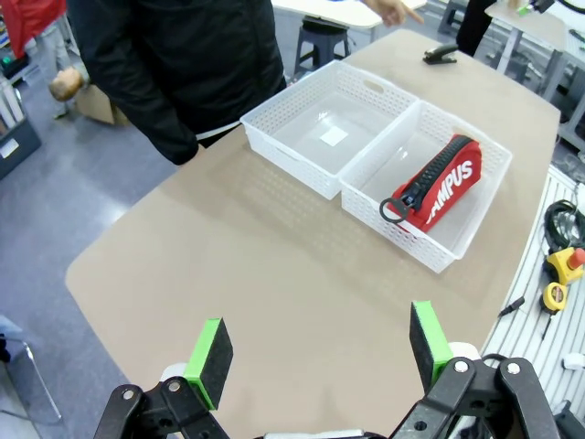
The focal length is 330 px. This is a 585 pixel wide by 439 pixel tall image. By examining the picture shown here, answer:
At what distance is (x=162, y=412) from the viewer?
0.275ft

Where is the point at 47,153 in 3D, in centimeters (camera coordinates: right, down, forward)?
(-193.3, -56.8, 206.0)

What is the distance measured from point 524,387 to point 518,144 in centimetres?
78.5

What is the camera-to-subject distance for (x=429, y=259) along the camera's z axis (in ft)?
1.535

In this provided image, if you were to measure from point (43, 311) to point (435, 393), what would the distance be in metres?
1.918

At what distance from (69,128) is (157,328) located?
259.6 cm

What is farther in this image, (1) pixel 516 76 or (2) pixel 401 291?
(1) pixel 516 76

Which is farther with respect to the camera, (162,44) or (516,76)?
(516,76)

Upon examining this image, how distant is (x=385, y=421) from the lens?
14.50 inches

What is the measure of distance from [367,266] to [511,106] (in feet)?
2.175

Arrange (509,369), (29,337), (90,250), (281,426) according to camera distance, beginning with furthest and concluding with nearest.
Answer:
(29,337), (90,250), (281,426), (509,369)

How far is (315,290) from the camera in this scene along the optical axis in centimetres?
47.2

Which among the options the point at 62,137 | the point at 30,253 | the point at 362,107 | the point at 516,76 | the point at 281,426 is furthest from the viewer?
the point at 62,137

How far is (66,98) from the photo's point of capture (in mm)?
1775

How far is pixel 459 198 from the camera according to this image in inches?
21.21

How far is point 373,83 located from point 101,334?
2.407ft

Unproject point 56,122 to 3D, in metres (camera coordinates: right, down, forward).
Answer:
(-2.096, -0.911, 2.295)

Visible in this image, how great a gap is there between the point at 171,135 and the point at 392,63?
615 millimetres

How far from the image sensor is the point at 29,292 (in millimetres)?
1416

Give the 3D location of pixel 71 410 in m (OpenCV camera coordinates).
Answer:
(-1.012, 0.840, 1.097)

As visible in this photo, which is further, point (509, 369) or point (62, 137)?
point (62, 137)

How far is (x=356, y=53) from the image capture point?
837mm

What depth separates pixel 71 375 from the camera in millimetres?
1189
